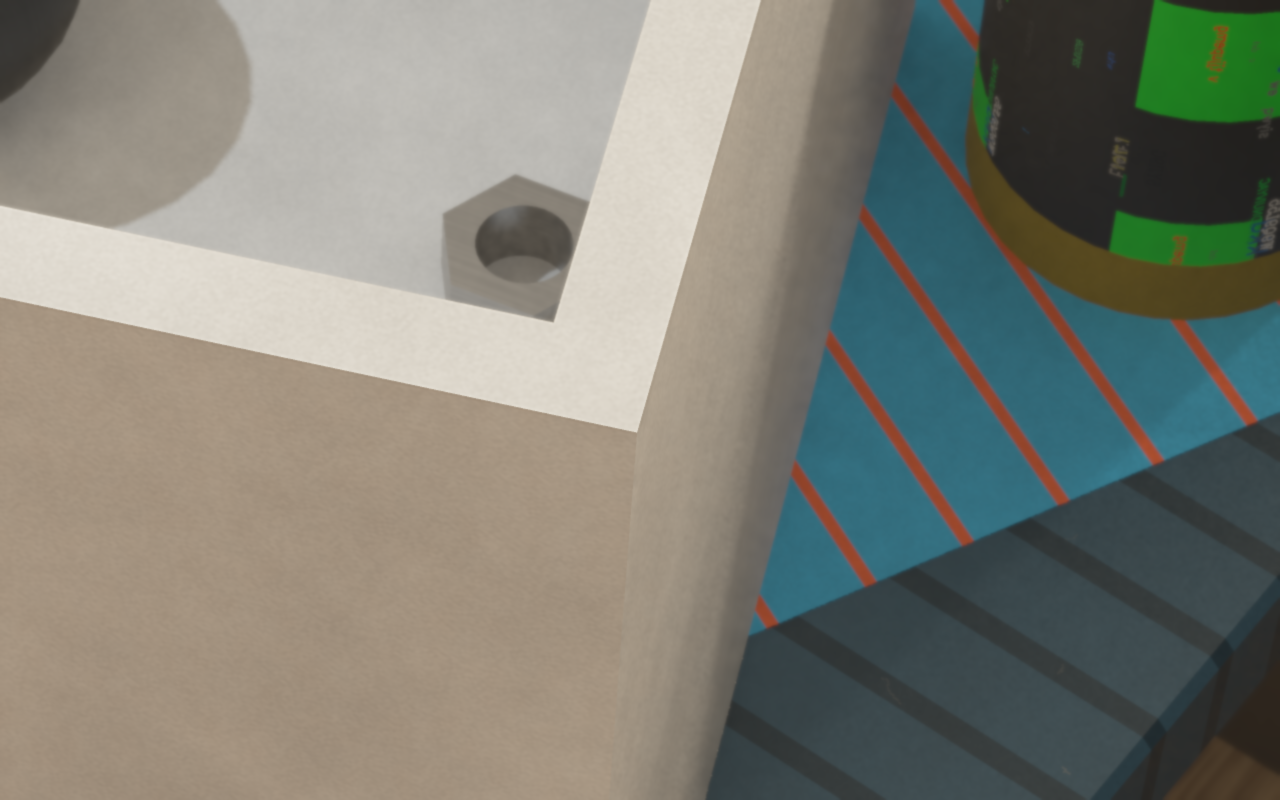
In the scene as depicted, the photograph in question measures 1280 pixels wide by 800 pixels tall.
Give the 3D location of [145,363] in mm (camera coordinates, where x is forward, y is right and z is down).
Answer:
(689, -59, -4)

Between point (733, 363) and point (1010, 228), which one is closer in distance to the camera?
point (733, 363)

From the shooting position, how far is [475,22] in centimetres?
99.7

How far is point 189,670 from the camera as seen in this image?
0.74m

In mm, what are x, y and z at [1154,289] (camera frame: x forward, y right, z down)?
(963, 86, -18)

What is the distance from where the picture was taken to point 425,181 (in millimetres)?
976

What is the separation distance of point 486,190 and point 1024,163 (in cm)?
8.9

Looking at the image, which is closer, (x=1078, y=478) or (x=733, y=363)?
(x=733, y=363)

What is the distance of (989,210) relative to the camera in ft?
3.21

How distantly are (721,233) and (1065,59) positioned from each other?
209mm

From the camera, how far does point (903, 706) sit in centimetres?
92.1

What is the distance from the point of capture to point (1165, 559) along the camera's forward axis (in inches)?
37.02

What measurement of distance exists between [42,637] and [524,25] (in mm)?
278

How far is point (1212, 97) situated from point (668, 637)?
7.28 inches

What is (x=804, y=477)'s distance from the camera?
946mm

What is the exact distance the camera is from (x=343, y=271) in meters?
0.96

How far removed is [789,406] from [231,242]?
11.0 cm

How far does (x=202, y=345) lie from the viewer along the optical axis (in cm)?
68.4

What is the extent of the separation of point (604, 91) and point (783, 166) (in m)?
0.19

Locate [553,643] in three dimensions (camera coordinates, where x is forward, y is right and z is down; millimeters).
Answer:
(717, -11, 30)
